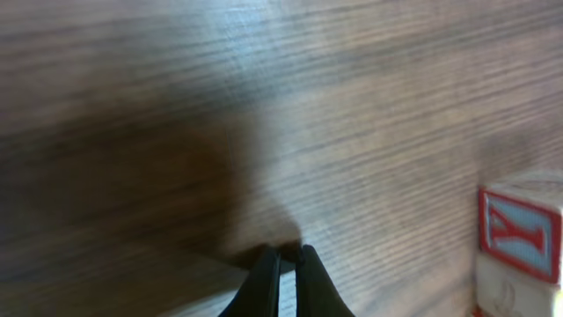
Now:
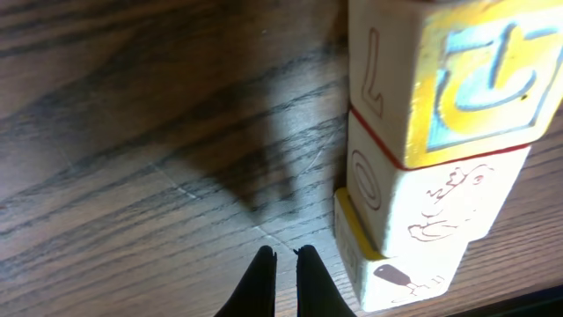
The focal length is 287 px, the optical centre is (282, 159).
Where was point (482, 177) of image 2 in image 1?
out of view
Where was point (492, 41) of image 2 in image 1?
out of view
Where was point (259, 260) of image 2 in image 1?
on the gripper
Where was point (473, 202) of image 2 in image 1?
out of view
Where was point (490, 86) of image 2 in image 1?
out of view
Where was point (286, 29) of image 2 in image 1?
[450, 269]
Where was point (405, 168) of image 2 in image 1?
moved
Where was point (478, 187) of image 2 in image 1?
out of view
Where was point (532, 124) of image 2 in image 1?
out of view
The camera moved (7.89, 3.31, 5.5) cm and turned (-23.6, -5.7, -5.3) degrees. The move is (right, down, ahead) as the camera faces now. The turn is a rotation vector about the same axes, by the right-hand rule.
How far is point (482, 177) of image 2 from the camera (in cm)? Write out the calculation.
Match in image 1: out of view, so can't triangulate
Depth by eye ≈ 6.0 cm
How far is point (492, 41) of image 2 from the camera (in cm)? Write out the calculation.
Match in image 1: out of view, so can't triangulate
Depth by eye ≈ 4.3 cm
